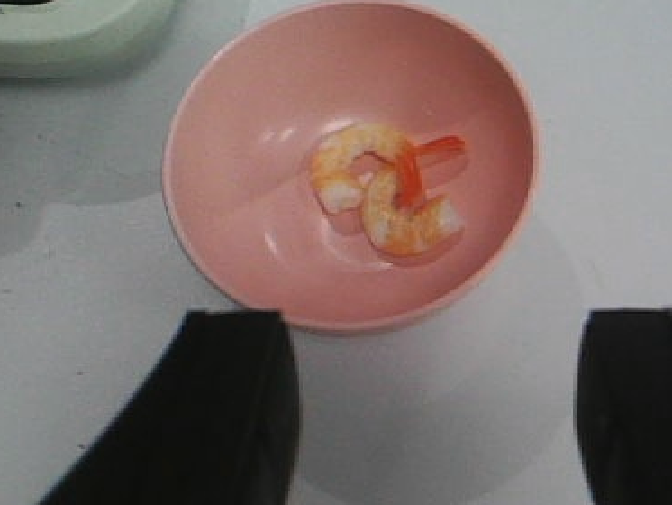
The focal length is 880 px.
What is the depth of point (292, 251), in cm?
35.4
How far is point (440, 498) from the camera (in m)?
0.31
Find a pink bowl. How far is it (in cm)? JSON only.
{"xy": [326, 67], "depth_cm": 36.5}
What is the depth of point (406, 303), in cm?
33.3
